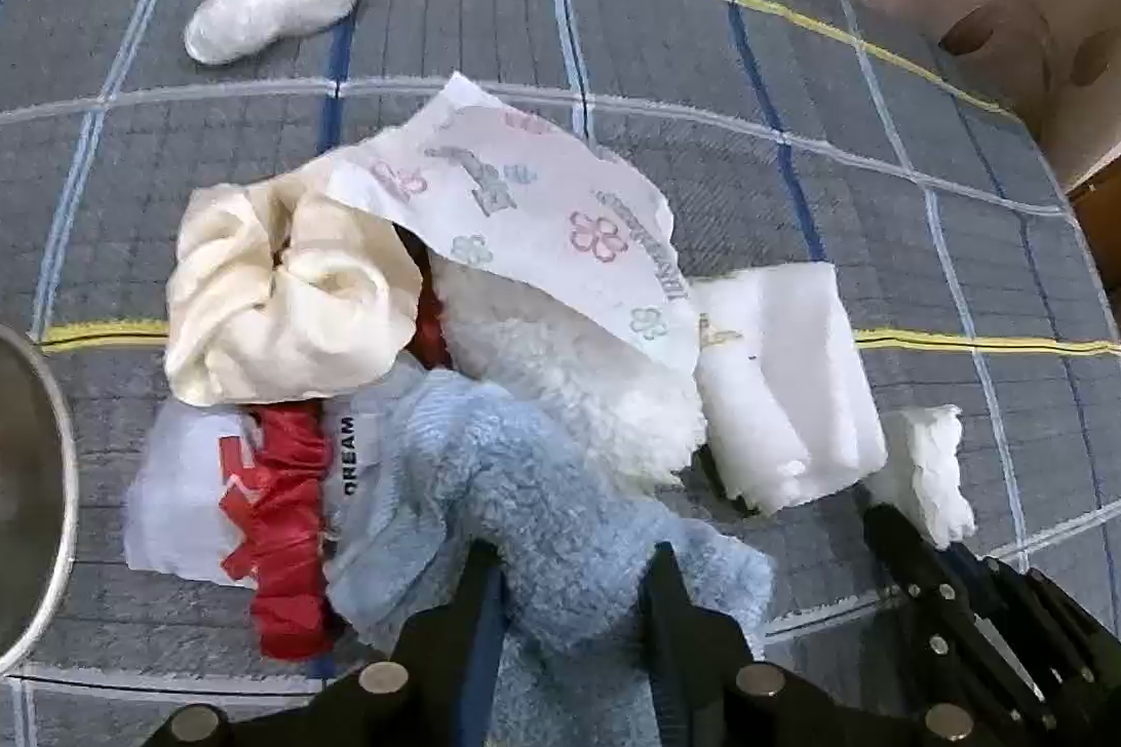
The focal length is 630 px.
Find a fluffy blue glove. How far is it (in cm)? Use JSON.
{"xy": [538, 482], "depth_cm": 12.4}
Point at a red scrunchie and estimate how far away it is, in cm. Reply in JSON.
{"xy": [287, 533], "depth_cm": 14.4}
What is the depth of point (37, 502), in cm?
13.4
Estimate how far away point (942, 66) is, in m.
0.384
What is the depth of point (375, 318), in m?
0.131
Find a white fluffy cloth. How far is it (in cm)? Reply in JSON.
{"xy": [580, 380], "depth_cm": 14.2}
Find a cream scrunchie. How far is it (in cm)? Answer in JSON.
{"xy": [282, 296], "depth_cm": 12.8}
